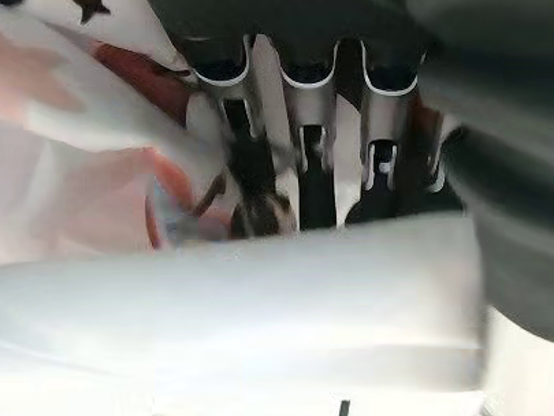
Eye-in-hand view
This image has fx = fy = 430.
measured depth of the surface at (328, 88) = 11.9 centimetres
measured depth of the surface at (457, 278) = 9.2 centimetres
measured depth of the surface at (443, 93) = 6.8 centimetres
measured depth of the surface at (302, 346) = 9.9 centimetres
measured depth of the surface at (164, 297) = 10.2 centimetres
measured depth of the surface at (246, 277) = 10.1 centimetres
